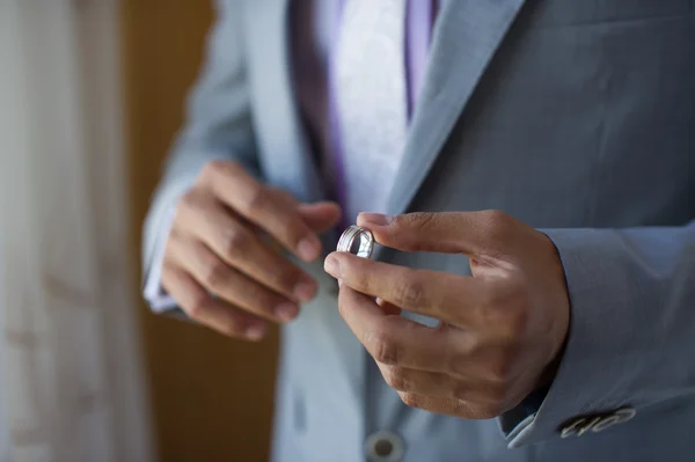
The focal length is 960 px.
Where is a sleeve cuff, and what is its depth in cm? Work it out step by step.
Location: (587, 338)
Opposite edges: (557, 438), (617, 232)
Size in pixels = sqrt((617 - 557)^2 + (438 - 232)^2) = 215 px
Real size ≈ 13.5 cm
Distance from the camera = focal length * real size / size in pixels = 960 * 13.5 / 215 = 60.3 cm
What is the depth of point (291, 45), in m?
0.830
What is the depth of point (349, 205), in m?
0.824
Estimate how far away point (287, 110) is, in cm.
81.7
